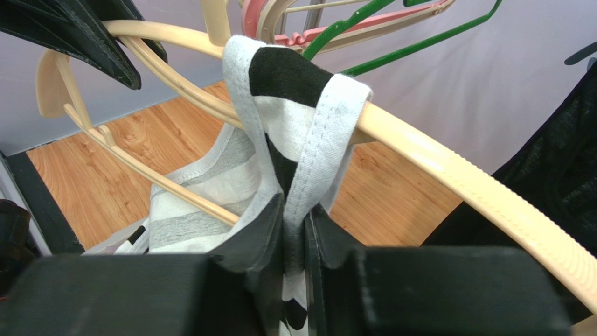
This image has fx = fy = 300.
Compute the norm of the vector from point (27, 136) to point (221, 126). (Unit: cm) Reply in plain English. The Euclidean distance from point (27, 136) to point (221, 126) measures 39.1 cm.
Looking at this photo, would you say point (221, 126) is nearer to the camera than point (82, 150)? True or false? False
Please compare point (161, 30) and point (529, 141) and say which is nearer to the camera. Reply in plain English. In the depth comparison of point (161, 30) and point (529, 141), the closer one is point (161, 30).
